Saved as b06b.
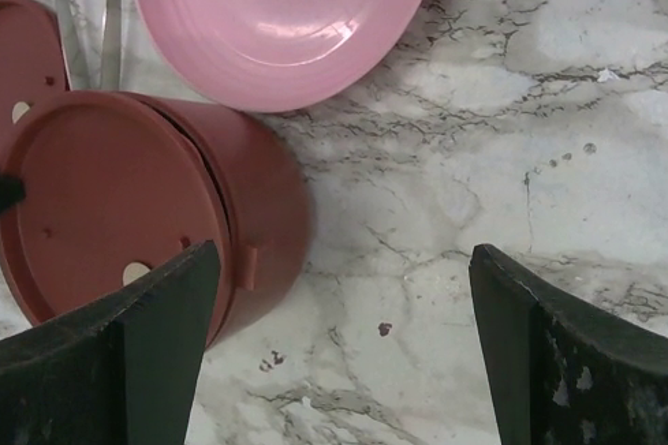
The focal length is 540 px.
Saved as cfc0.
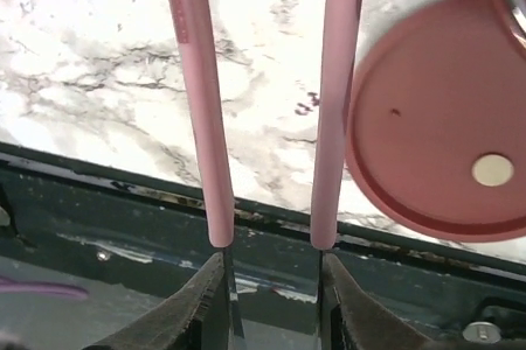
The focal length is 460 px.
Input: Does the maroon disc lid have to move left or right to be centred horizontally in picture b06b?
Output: Right.
